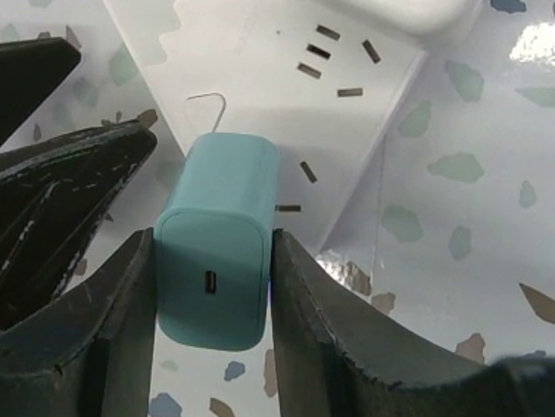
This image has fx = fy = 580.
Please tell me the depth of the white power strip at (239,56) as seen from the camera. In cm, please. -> The white power strip at (239,56) sits about 18.5 cm away.
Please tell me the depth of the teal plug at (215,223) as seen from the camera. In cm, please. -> The teal plug at (215,223) sits about 12.9 cm away.
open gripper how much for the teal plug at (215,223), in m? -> I'd say 0.027 m.
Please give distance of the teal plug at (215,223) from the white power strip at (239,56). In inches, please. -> About 2.9 in.
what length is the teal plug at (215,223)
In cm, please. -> 5.6 cm, roughly.
